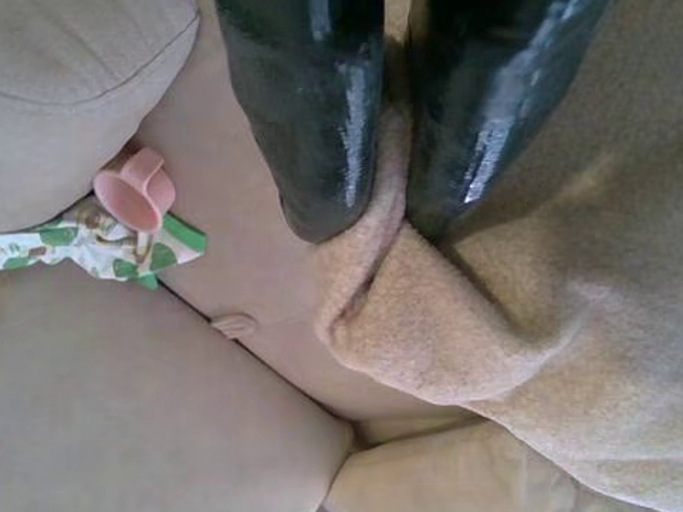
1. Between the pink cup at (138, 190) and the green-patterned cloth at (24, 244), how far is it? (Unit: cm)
14.9 centimeters
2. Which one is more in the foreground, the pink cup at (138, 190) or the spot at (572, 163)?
The spot at (572, 163)
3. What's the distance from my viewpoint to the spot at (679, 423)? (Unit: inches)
4.5 inches
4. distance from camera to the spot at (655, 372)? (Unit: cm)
10.5 centimeters
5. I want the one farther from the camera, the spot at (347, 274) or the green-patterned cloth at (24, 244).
The green-patterned cloth at (24, 244)
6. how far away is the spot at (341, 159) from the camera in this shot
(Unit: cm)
7.0 centimeters
